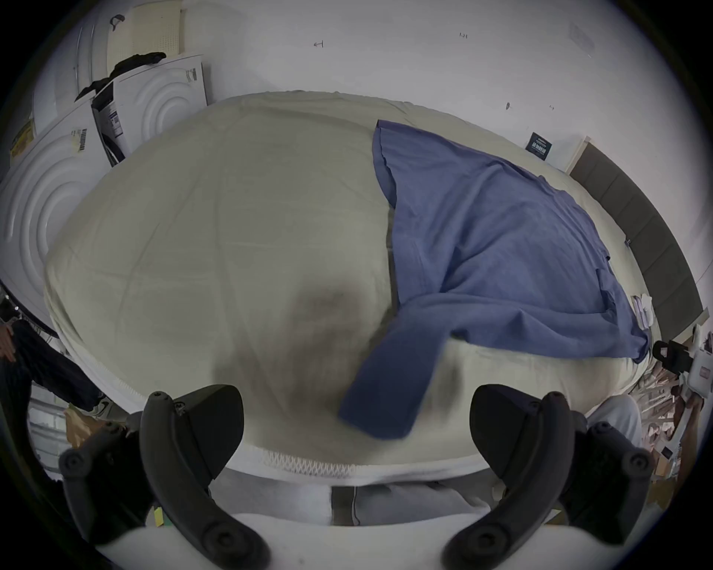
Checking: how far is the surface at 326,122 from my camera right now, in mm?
The distance between the lens and the surface at 326,122 is 344 millimetres.

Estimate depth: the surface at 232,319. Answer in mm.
From the viewpoint of this photo, the surface at 232,319 is 126 millimetres away.

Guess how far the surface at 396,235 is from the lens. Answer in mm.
The depth of the surface at 396,235 is 184 millimetres.

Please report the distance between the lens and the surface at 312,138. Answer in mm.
Seen from the camera, the surface at 312,138 lies at a depth of 289 millimetres.

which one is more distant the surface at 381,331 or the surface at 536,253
Of the surface at 381,331 and the surface at 536,253, the one farther from the camera is the surface at 536,253.

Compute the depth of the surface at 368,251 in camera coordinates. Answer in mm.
The depth of the surface at 368,251 is 171 millimetres.

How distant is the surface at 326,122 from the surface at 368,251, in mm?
Taking depth into account, the surface at 368,251 and the surface at 326,122 are 357 millimetres apart.

